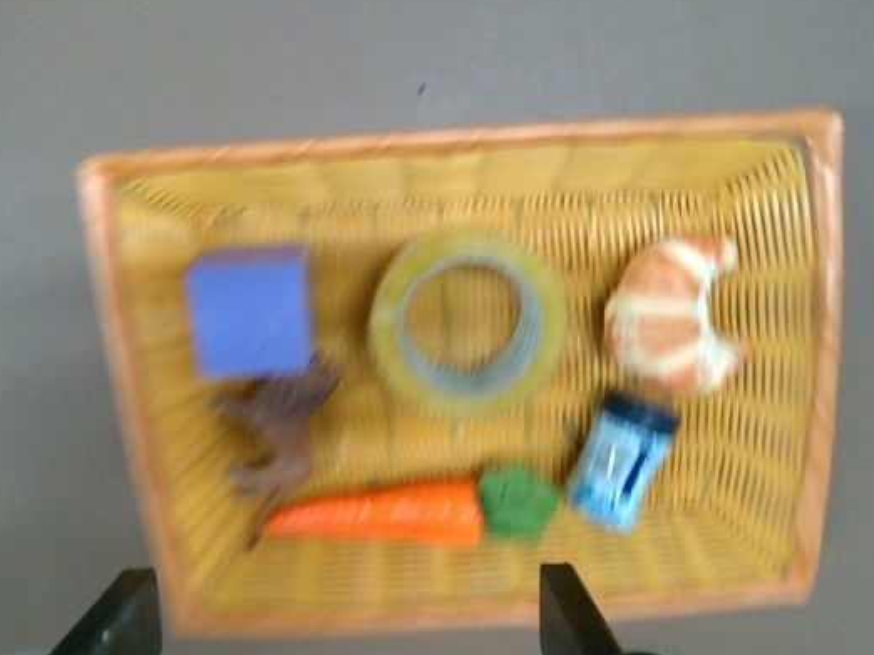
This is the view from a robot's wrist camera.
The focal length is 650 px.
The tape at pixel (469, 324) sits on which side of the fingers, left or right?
right
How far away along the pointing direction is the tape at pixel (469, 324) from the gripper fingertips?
approx. 0.254 m
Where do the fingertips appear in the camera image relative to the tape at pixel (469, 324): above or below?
below
